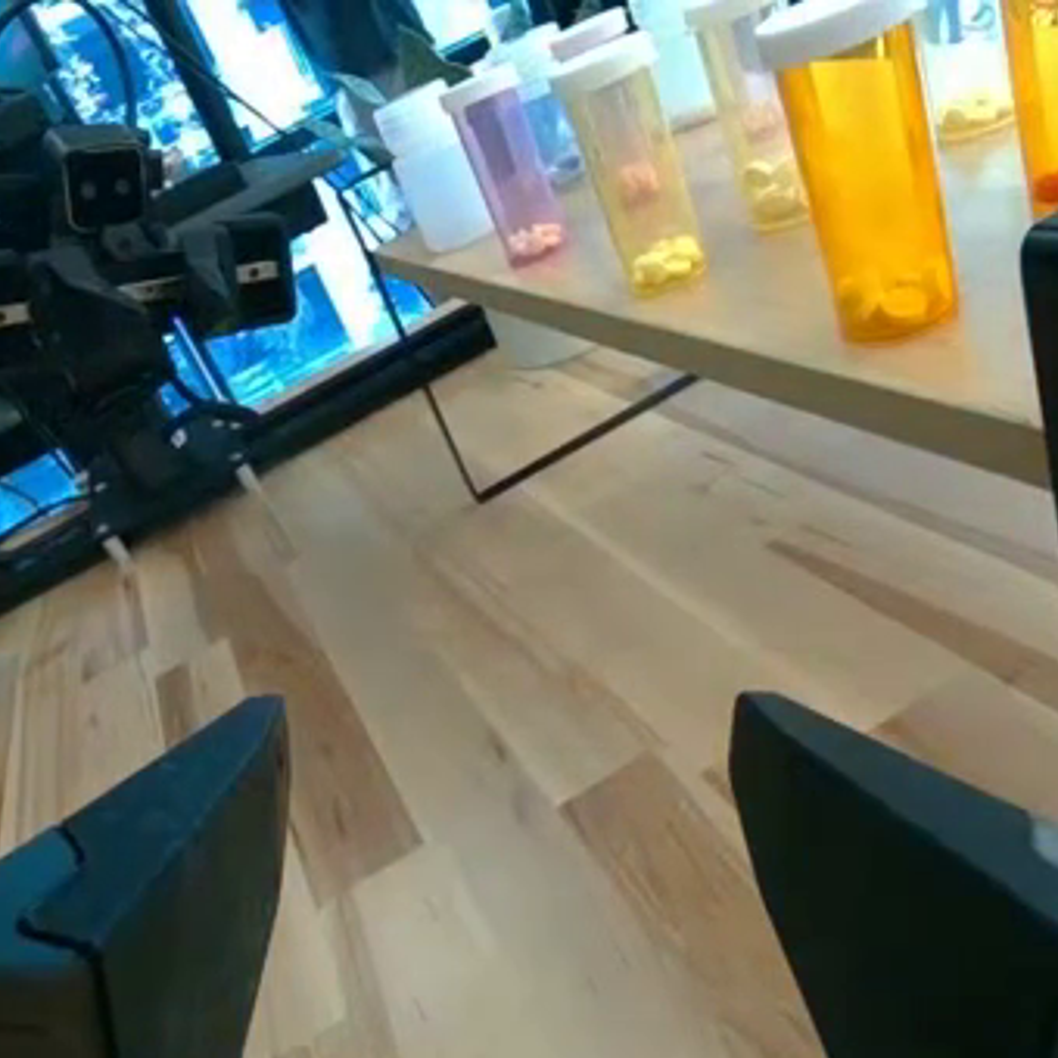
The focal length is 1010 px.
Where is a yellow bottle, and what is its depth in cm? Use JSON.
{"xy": [835, 48], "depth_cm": 16.8}
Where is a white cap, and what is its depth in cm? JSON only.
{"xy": [630, 57], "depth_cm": 24.9}
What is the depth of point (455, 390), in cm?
73.0
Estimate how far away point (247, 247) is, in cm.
55.7
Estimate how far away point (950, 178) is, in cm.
26.1
